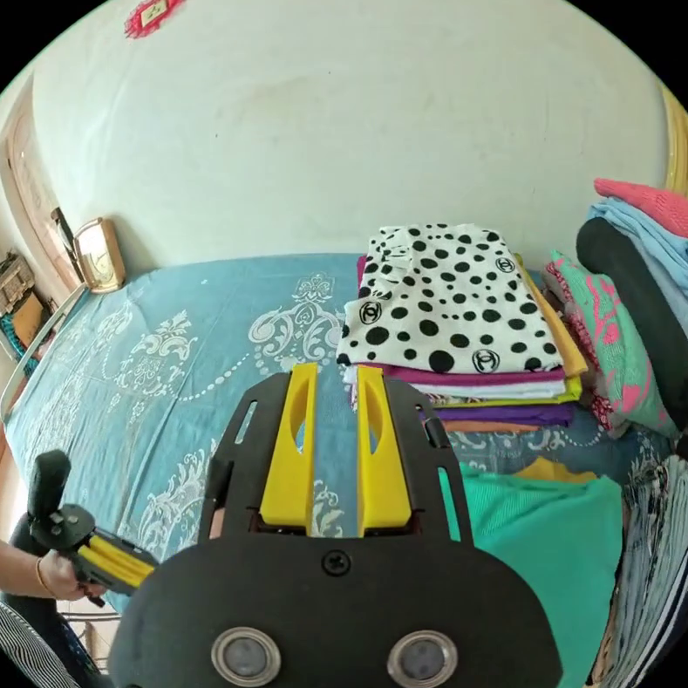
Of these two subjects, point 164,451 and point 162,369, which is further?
point 162,369

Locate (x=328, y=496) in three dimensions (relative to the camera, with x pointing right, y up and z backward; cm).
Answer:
(-2.2, -22.0, -30.9)

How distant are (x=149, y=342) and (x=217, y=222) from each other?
1.588ft

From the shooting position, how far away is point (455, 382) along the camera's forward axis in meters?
0.291

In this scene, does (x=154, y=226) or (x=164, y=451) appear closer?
(x=164, y=451)

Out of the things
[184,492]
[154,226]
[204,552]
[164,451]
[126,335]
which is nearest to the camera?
[204,552]

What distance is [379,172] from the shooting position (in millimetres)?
600

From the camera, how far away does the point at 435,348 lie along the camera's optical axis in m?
0.309

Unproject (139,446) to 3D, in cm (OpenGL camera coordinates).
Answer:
(-43.8, -20.5, -37.5)

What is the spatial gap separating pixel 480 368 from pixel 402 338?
0.109 metres

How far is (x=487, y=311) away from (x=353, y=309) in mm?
205

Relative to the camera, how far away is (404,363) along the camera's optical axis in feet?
0.992

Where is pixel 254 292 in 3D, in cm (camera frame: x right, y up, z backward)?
(-26.3, 15.6, -68.6)

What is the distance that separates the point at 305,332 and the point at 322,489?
34.2cm

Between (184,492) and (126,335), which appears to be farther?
(126,335)

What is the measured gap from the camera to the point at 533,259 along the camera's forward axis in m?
0.658

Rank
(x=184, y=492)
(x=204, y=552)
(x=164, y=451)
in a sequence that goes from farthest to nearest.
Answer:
1. (x=164, y=451)
2. (x=184, y=492)
3. (x=204, y=552)

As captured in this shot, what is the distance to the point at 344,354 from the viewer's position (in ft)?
1.083

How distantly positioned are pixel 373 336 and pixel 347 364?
0.052m

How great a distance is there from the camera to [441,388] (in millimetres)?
300

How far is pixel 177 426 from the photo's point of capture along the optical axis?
1.334ft

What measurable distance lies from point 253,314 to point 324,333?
0.711ft

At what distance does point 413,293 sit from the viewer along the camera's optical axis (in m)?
0.379
